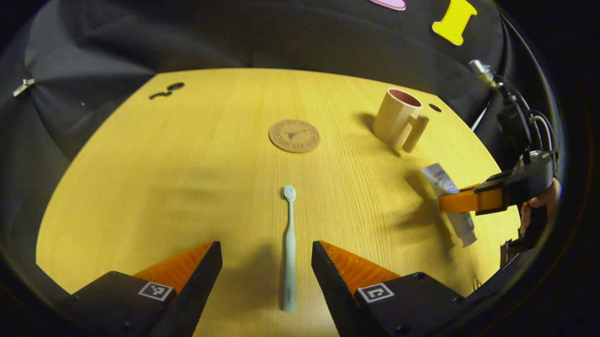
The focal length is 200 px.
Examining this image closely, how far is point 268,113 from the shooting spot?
379 mm

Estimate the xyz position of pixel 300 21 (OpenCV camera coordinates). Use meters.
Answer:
(0.022, -0.446, 0.391)

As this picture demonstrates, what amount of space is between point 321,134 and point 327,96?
7.22 inches

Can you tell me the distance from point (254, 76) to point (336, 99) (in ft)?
0.83

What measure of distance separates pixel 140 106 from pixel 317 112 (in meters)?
0.43

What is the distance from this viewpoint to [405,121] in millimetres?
323

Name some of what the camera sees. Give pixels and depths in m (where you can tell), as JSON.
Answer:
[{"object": "toothpaste", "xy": [463, 225]}, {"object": "toothbrush", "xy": [288, 249], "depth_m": 0.204}, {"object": "coaster", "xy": [293, 136], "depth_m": 0.337}, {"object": "cup", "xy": [397, 117], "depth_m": 0.323}, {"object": "desktop", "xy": [171, 178], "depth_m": 0.237}]

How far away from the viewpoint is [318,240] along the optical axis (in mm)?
219

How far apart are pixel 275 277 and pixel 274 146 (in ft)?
0.72

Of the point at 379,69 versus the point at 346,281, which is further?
the point at 379,69

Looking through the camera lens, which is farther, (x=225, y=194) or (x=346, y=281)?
(x=225, y=194)

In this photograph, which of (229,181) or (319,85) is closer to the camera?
(229,181)

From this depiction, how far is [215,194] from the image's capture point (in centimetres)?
23.6

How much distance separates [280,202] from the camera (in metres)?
0.25

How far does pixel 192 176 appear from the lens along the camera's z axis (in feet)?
0.81

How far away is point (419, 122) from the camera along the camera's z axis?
292 mm

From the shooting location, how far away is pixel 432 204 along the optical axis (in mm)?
279

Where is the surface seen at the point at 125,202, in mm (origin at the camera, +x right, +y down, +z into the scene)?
(-240, 59, 192)
